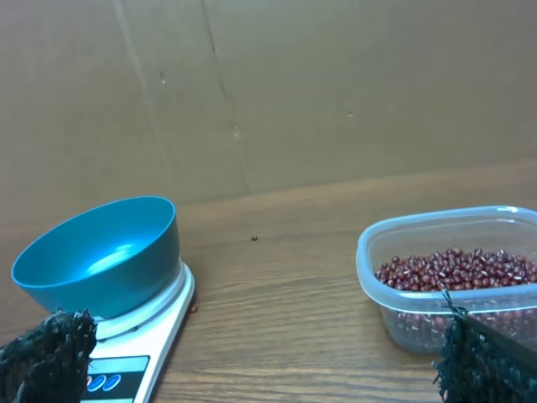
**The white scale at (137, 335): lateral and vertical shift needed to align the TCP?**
Adjust 0.131 meters to the left and 0.192 meters down.

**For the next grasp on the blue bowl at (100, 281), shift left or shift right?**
Left for the blue bowl at (100, 281).

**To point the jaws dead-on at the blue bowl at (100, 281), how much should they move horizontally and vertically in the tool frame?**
The alignment correction needed for the blue bowl at (100, 281) in the tool frame is 0.151 meters to the left and 0.124 meters down.

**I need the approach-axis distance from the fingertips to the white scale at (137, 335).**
About 0.189 meters, forward only.

